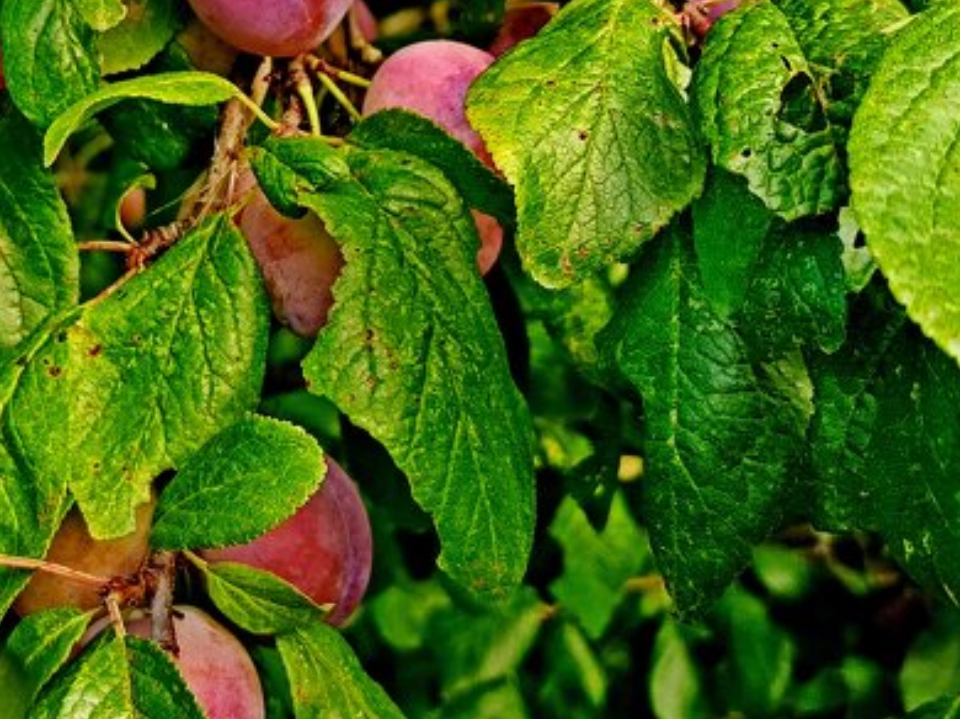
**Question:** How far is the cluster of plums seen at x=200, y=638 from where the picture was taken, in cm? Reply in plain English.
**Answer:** The z-distance from the camera to the cluster of plums seen at x=200, y=638 is 42.9 cm.

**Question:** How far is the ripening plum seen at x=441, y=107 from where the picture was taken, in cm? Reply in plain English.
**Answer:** The z-distance from the camera to the ripening plum seen at x=441, y=107 is 46.3 cm.

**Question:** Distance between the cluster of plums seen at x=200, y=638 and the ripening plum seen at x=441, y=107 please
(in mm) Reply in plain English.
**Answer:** Measured in 3D, the distance from the cluster of plums seen at x=200, y=638 to the ripening plum seen at x=441, y=107 is 110 mm.

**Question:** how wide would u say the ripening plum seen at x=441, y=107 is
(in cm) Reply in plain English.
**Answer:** The width of the ripening plum seen at x=441, y=107 is 2.8 cm.

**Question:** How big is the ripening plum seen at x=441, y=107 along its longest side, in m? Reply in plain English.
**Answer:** Along its longest axis, the ripening plum seen at x=441, y=107 measures 0.045 m.

